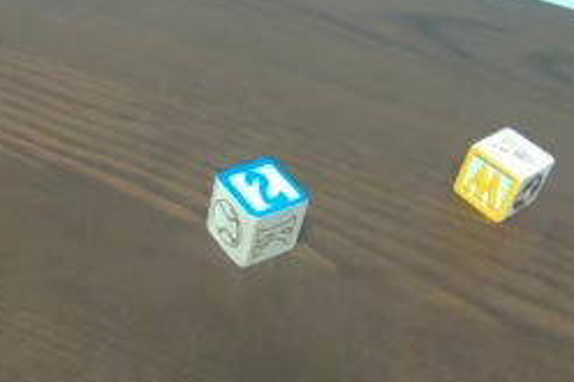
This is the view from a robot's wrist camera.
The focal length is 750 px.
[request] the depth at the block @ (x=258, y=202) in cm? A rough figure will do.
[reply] 30
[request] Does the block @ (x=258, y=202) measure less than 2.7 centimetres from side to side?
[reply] no
